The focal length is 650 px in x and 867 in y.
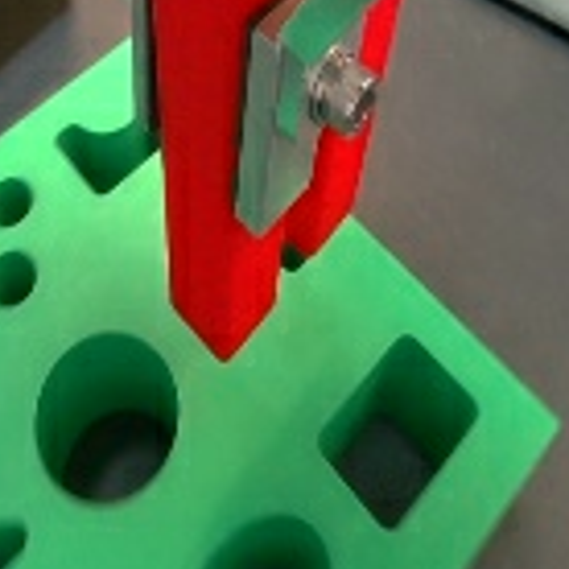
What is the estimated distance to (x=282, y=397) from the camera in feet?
0.782

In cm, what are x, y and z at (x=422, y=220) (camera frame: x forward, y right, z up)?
(34.5, 6.9, 2.5)

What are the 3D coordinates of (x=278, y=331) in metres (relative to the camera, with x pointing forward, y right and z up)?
(0.250, -0.003, -0.014)

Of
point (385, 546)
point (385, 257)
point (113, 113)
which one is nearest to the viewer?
point (385, 546)

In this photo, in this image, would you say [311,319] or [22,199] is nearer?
[311,319]

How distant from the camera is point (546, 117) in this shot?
385 millimetres

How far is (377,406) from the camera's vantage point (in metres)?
0.289

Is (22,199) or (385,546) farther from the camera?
(22,199)

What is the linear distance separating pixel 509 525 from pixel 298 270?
0.378 ft

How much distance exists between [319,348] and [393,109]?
16.7 centimetres

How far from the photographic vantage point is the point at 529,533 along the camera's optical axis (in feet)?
0.910

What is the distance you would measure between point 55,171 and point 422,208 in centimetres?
18.6

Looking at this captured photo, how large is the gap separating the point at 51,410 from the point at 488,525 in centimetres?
15.9

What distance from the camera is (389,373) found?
271 millimetres

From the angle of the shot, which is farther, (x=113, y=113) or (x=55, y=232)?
(x=113, y=113)

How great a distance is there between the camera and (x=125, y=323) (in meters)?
0.246

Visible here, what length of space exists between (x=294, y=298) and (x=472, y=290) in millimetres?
111

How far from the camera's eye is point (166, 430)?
0.277 metres

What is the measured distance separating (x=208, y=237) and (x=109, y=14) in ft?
0.933

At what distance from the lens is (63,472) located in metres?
0.263

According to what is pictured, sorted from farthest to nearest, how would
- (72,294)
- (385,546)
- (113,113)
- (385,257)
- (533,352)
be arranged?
(533,352)
(113,113)
(385,257)
(72,294)
(385,546)

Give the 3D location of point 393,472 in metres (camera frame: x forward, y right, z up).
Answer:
(0.283, 0.045, -0.059)

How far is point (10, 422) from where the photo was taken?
0.730 ft
